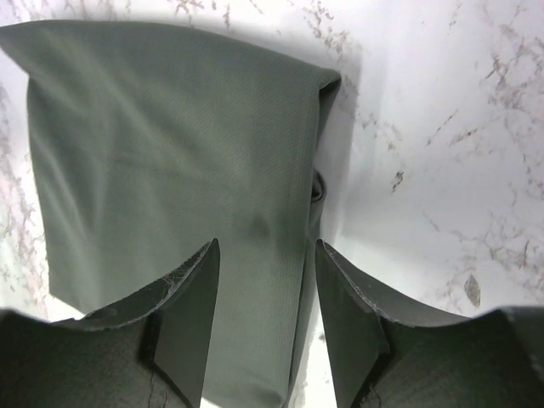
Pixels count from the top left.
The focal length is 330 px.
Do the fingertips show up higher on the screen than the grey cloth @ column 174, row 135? No
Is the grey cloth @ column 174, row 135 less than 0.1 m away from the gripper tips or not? Yes
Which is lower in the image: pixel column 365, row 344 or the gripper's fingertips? Pixel column 365, row 344
